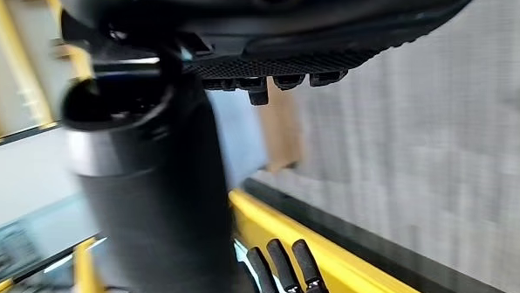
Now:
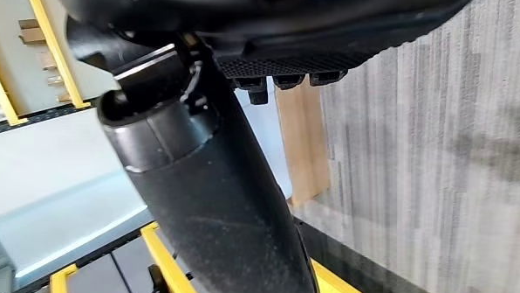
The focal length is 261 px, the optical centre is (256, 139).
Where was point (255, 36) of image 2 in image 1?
on the gripper
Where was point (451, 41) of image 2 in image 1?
hidden
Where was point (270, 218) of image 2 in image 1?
on the gripper
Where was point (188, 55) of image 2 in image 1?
on the gripper
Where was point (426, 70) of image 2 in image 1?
hidden
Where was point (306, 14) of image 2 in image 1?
on the gripper
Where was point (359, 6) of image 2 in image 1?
on the gripper
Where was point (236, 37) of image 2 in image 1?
on the gripper
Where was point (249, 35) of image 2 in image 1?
on the gripper
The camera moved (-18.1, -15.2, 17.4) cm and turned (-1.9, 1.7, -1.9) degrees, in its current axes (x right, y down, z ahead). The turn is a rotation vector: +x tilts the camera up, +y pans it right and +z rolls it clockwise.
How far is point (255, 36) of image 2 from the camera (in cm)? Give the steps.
In image 1: it moves with the camera, so can't triangulate
Depth ≈ 6.1 cm
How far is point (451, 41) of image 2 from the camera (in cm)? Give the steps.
In image 1: hidden, so can't triangulate
Depth ≈ 55.9 cm
